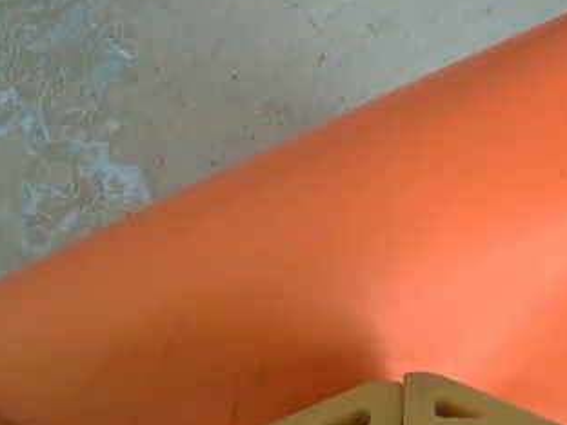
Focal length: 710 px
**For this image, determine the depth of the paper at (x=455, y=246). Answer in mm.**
98 millimetres

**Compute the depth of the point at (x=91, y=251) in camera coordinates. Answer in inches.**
3.7 inches

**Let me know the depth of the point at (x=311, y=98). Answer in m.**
0.265 metres

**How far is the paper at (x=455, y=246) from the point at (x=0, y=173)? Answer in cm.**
17.1 centimetres

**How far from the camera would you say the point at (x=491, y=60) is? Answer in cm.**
11.6 centimetres

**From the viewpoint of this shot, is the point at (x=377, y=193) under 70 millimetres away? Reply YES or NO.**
NO

